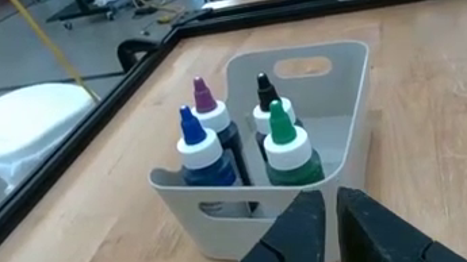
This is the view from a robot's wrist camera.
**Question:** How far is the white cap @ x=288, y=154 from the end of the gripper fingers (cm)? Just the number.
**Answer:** 15.2

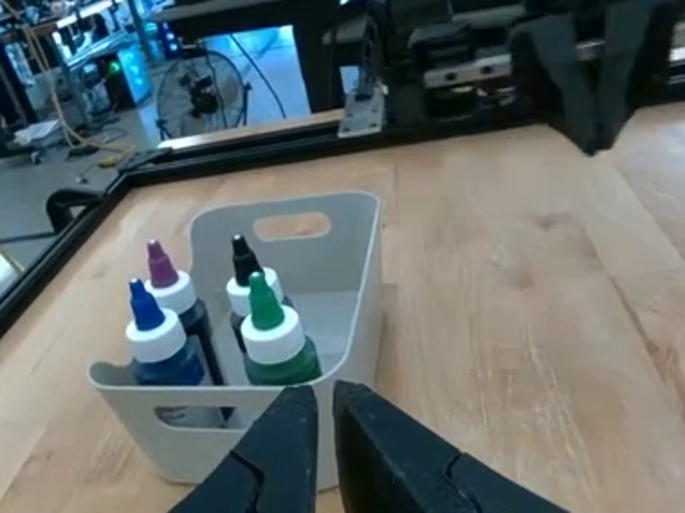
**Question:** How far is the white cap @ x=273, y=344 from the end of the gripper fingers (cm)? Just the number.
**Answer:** 15.2

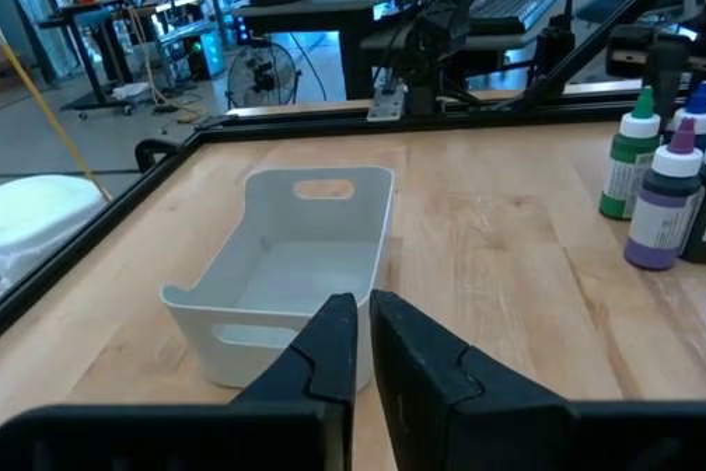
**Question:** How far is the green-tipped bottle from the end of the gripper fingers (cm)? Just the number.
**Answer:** 39.4

